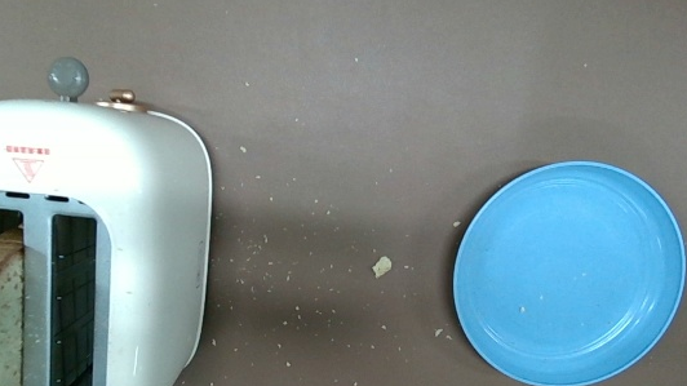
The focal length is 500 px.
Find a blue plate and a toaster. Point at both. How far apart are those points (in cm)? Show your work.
Blue plate: pixel (571, 266), depth ~ 44.1 cm
Toaster: pixel (103, 182), depth ~ 27.1 cm
Offset in the image plane ~ 34.8 cm
Depth offset = 44.1 - 27.1 = 17.0 cm
Straight-line distance = sqrt(offset in the image plane**2 + depth offset**2) = sqrt(34.8**2 + 17.0**2) = 38.7 cm
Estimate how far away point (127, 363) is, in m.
0.286
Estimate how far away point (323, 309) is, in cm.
45.2
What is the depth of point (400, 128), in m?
0.429
